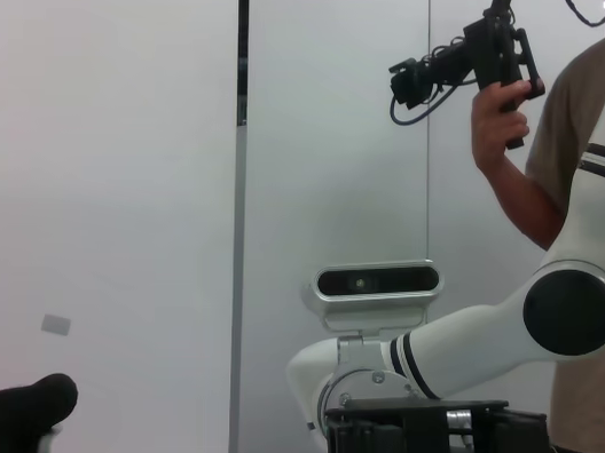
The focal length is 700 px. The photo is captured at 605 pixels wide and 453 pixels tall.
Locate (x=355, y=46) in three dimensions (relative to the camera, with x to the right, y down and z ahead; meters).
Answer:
(0.117, -0.397, 1.548)

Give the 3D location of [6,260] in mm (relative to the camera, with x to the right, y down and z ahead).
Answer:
(-339, 39, 800)

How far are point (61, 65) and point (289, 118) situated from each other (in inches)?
28.70

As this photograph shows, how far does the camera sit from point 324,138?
1.517 m

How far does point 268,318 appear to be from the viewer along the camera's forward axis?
145.8 centimetres

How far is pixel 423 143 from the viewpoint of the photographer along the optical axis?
5.078ft

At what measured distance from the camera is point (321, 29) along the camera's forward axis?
1540 millimetres

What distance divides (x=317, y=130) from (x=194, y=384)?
806 mm

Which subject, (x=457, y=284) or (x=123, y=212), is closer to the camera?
(x=123, y=212)

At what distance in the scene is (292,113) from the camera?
59.59 inches

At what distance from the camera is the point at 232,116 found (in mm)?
866

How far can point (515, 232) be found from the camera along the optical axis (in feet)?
5.113

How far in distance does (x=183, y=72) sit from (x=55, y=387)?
0.475m

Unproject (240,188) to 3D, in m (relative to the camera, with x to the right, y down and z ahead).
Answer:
(-0.134, -0.082, 1.492)

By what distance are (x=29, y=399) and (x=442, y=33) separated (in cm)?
132.9

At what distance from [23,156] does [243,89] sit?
74.9cm

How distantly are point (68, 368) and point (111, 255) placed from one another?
0.139 meters

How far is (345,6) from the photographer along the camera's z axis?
1552 mm

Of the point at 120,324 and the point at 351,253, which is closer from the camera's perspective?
the point at 120,324

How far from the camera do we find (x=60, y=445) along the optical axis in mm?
797

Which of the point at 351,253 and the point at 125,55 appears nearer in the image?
the point at 125,55
